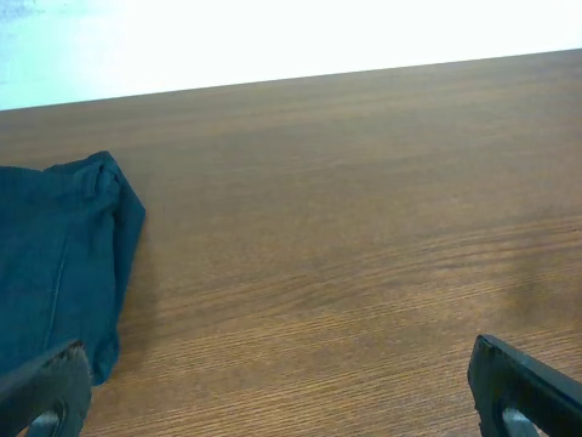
**Is the surface at (x=56, y=192) further away from the camera than the surface at (x=314, y=17)? Return a boolean.**
False

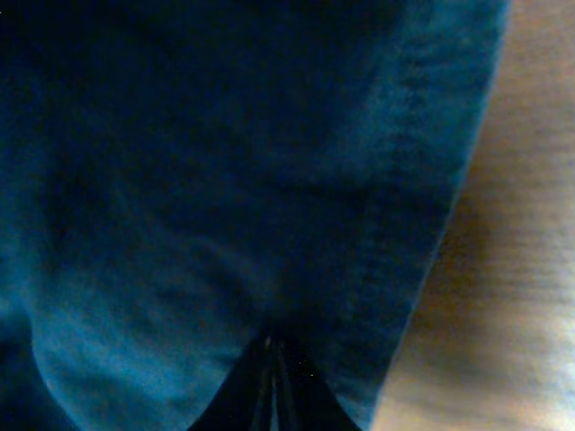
**Is the surface at (x=127, y=169) further away from the camera than the surface at (x=413, y=255)? Return a boolean.**
True

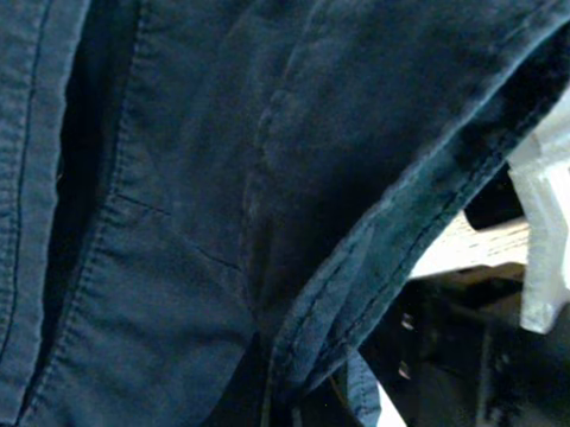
**Is the surface at (x=534, y=267) further away from the camera than the surface at (x=393, y=279)? Return a boolean.**
True

